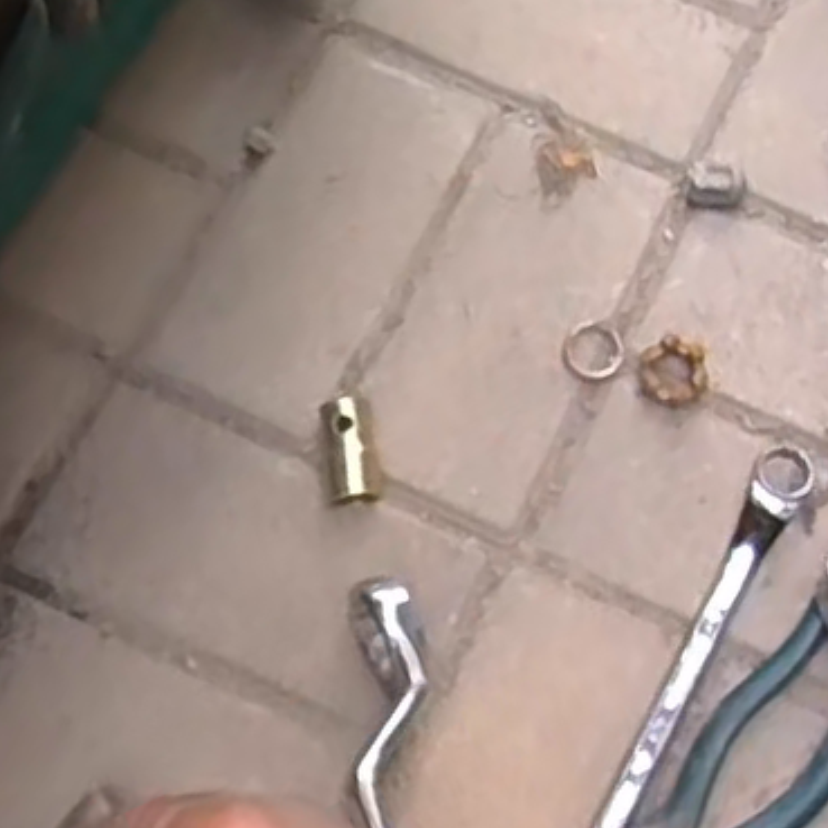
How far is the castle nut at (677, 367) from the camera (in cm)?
63.7
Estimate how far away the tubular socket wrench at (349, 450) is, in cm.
61.4
